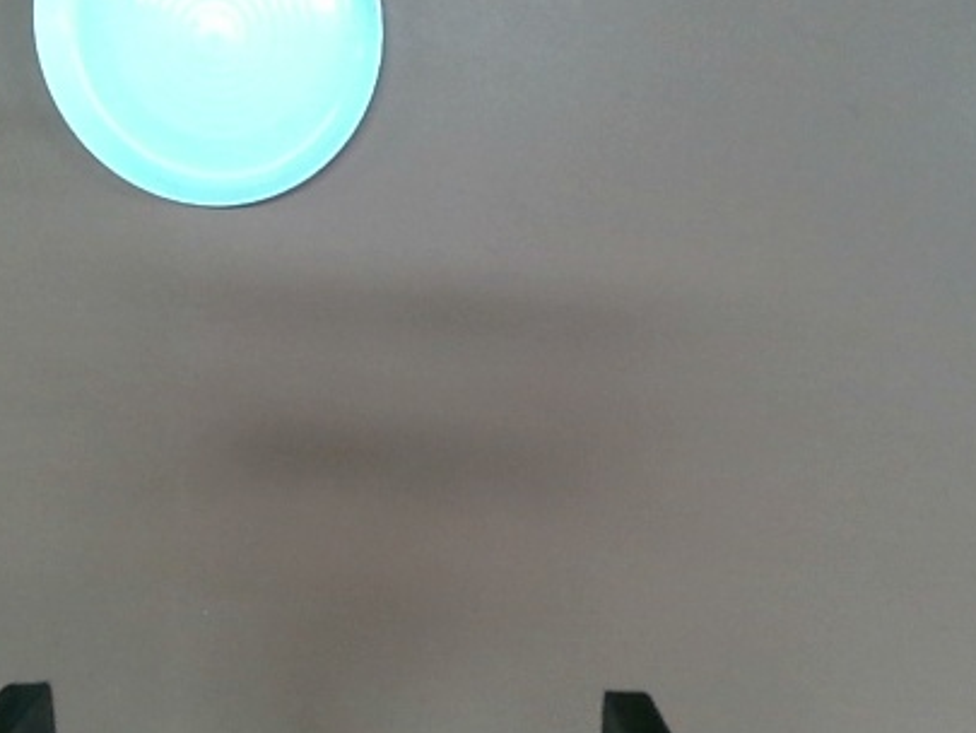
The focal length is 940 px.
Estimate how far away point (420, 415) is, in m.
0.576
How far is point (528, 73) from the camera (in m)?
0.522
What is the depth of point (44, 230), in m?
0.540
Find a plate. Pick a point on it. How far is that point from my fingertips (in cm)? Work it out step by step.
Where the fingertips would meet: at (337, 714), depth ≈ 16.4 cm
Plate: at (208, 8), depth ≈ 50.5 cm
Ahead = object depth - fingertip depth = 50.5 - 16.4 = 34.1 cm
Right of the fingertips ≈ -9.3 cm
Down from the fingertips ≈ -25.9 cm
Distance = sqrt(ahead^2 + right^2 + down^2) = sqrt(34.1^2 + (-9.3)^2 + (-25.9)^2) = 43.8 cm
